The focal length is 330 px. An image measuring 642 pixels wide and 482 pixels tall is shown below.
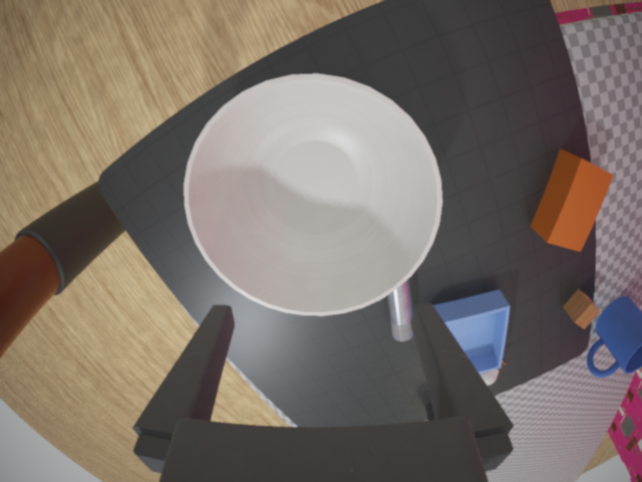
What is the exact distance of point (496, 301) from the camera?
27.9 centimetres

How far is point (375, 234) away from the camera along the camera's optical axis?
24.6 cm

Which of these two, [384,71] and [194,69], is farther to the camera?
[194,69]

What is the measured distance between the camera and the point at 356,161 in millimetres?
236

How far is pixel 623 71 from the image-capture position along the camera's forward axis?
0.180 m

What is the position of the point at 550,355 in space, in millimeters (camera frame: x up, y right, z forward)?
(-149, 298, 339)

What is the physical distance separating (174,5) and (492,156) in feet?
3.158

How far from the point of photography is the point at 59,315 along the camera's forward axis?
1333 millimetres

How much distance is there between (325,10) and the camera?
734 mm

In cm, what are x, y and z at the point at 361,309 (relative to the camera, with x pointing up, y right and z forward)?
(-6.5, 3.8, 30.6)

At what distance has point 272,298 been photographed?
232 millimetres

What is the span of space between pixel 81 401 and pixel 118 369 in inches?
32.35

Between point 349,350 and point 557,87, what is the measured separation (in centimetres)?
31.8

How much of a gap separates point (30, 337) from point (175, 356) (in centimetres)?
118.6

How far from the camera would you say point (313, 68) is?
210 mm

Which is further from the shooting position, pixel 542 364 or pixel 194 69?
pixel 194 69
